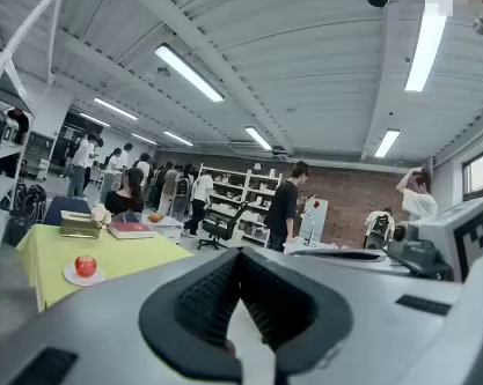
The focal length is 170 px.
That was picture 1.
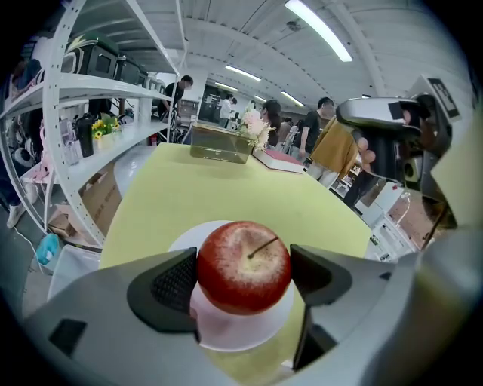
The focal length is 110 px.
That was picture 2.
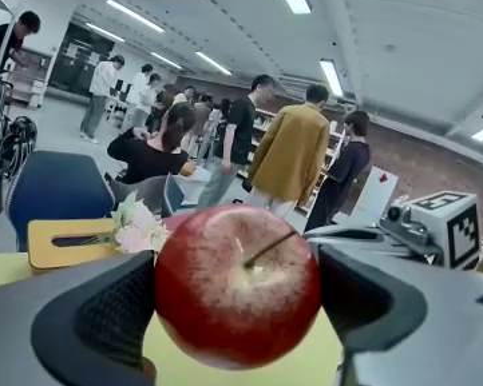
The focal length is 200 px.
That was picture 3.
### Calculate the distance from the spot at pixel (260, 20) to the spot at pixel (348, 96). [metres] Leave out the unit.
2.49

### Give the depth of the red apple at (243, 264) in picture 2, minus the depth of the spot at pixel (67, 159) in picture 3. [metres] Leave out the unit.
-0.62

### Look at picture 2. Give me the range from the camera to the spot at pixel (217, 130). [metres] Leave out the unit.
0.32

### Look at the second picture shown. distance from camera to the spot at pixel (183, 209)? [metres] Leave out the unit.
0.18

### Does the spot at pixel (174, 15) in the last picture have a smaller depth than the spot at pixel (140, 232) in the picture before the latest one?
no

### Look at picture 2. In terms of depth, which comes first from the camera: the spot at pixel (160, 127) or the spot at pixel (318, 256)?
spot at pixel (318, 256)

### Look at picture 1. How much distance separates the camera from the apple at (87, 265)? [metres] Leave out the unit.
0.47

